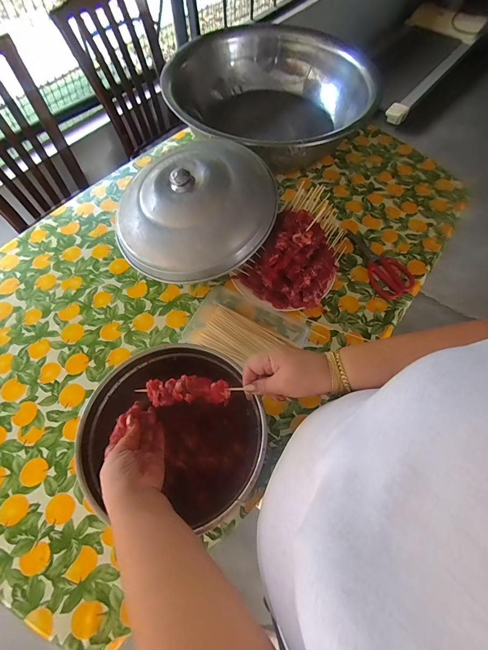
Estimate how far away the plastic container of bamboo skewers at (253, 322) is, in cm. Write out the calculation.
Endpoints: (200, 303), (303, 346)
Physical size ≈ 24.0 cm
Size in the image = √((303 − 200)² + (346 − 303)²) = 112 px
Focal length ≈ 320 px
Depth = focal length × physical size ÷ size in the image = 320 × 24.0 ÷ 112 = 68.6 cm
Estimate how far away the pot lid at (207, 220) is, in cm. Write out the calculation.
Endpoints: (117, 211), (278, 211)
Physical size ≈ 34.2 cm
Size in the image = 278 − 117 = 161 px
Depth = focal length × physical size ÷ size in the image = 320 × 34.2 ÷ 161 = 68.0 cm
